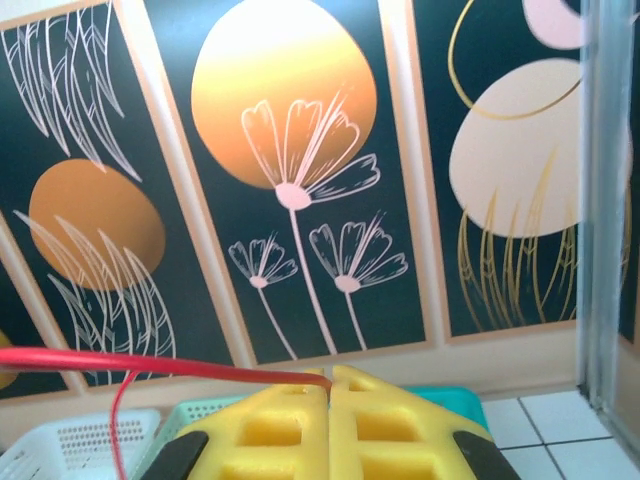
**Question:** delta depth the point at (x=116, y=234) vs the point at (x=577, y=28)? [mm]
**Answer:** 143 mm

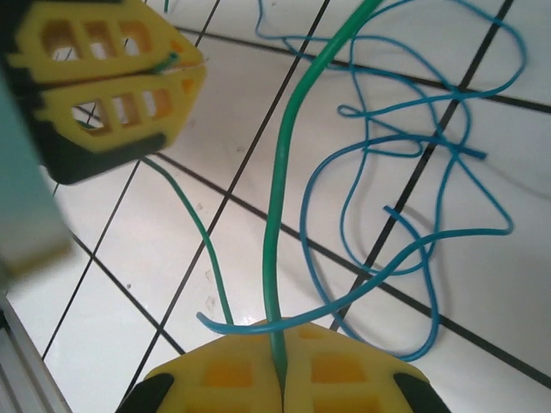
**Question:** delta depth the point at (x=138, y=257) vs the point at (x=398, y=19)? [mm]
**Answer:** 62 mm

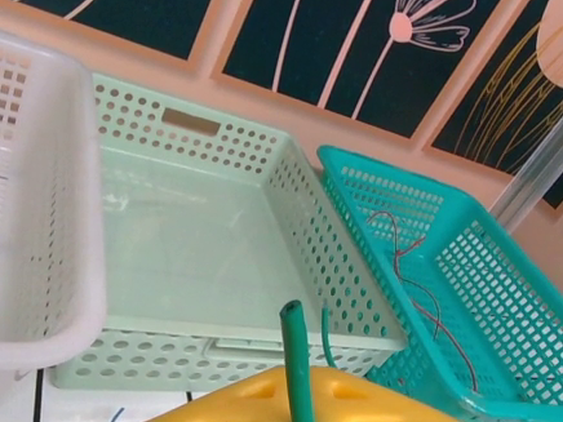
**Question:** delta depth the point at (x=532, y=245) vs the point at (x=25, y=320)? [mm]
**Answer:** 541 mm

